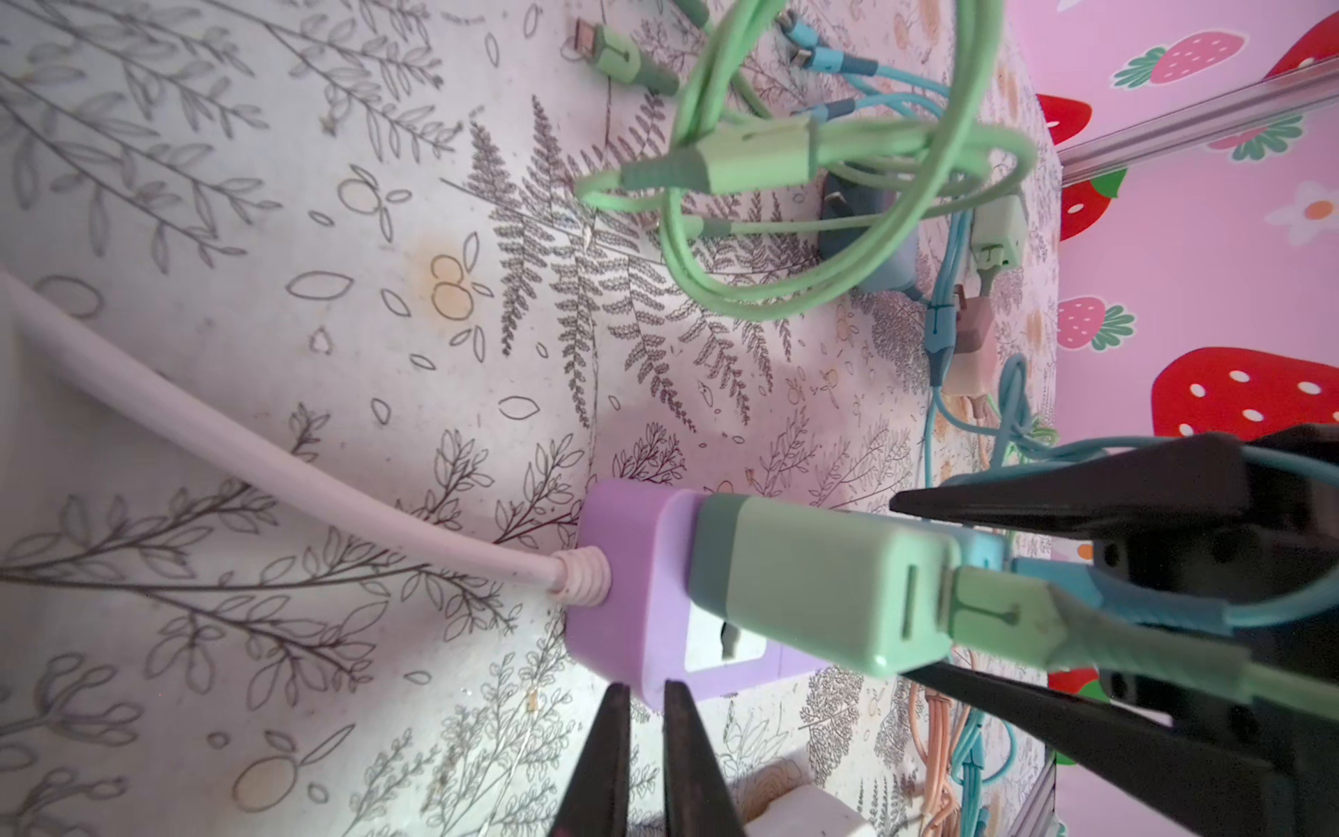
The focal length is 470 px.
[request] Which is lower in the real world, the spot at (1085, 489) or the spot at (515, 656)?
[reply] The spot at (515, 656)
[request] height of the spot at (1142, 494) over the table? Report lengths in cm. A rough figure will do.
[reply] 10 centimeters
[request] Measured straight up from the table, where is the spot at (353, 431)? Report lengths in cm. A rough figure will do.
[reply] 0 centimeters
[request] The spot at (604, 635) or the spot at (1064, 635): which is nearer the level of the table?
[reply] The spot at (604, 635)
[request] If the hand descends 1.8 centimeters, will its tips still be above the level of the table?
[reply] Yes
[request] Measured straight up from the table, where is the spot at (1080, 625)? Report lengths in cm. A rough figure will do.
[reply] 10 centimeters
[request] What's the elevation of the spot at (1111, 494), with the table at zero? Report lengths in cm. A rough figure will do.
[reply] 10 centimeters
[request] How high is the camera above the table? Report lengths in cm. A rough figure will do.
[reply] 11 centimeters
